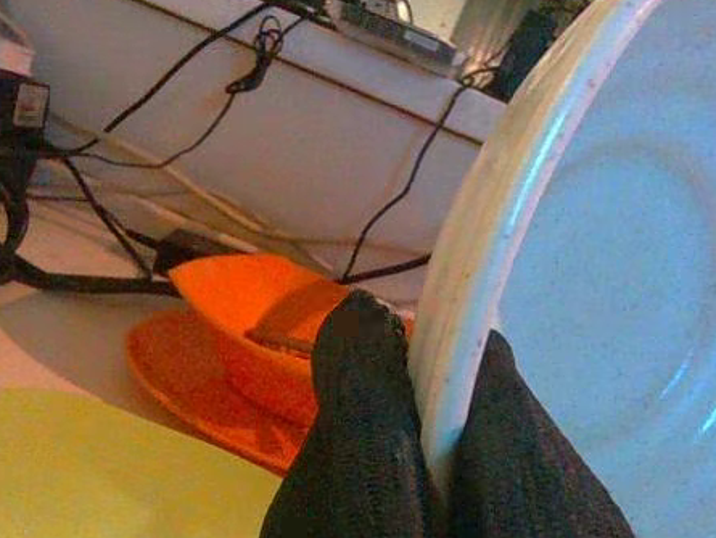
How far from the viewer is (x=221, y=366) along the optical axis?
38.2cm

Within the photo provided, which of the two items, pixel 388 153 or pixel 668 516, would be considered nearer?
pixel 668 516

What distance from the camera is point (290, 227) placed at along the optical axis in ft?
1.898

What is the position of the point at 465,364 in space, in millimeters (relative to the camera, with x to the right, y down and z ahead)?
(11, 10, 66)

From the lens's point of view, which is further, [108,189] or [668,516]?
[108,189]

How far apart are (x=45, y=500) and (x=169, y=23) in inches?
16.97

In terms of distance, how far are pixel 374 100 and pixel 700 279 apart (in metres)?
0.435

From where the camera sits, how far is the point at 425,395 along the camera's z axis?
68 mm

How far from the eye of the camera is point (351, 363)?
0.244 ft

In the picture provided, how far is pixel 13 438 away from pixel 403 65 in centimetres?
40.0

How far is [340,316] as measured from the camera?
9.0 cm

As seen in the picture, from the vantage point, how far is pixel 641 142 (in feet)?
0.408

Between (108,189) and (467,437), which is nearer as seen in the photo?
(467,437)

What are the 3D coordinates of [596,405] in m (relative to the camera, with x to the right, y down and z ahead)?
(0.053, 0.031, 0.143)

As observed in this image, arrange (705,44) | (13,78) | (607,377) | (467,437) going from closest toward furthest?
(467,437)
(705,44)
(607,377)
(13,78)

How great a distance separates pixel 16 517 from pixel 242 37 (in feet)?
1.370

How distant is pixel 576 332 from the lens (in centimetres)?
13.3

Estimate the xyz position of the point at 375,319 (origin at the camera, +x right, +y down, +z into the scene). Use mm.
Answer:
(2, 7, 85)

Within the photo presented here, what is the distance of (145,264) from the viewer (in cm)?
53.7

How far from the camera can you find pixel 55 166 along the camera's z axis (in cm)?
57.4

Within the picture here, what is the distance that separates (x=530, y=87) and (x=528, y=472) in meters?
0.042

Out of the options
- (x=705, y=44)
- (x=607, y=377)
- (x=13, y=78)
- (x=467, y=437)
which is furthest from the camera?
(x=13, y=78)

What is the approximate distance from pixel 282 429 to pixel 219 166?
28.8cm
